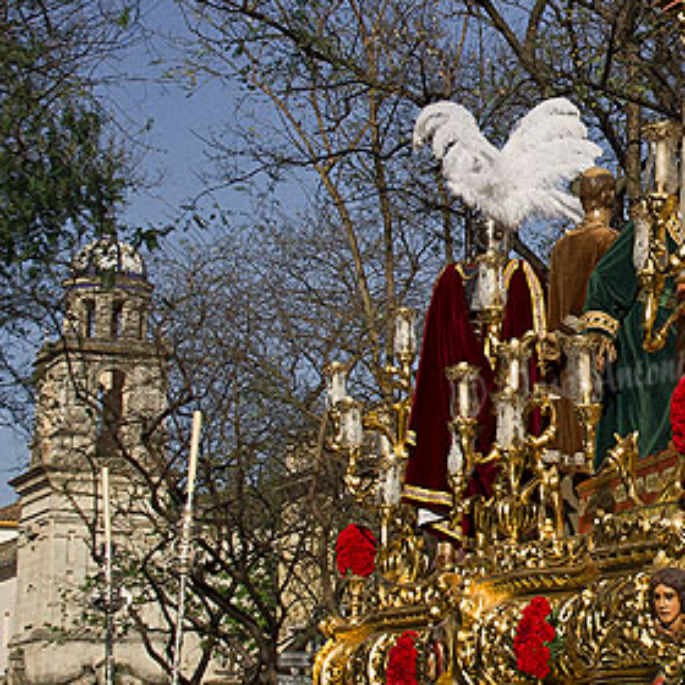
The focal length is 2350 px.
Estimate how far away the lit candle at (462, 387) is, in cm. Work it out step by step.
Edges: (462, 361), (467, 419)
Real span ≈ 35.6 cm
Span in the image = √((467 − 462)² + (419 − 361)²) = 58 px
Distance from the camera = focal length × real span / span in the image = 2350 × 35.6 / 58 = 1442.4 cm
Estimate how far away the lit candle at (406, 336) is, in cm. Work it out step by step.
Edges: (404, 306), (403, 366)
Real span ≈ 40.1 cm
Span in the image = √((404 − 403)² + (366 − 306)²) = 60 px
Distance from the camera = focal length × real span / span in the image = 2350 × 40.1 / 60 = 1570.6 cm
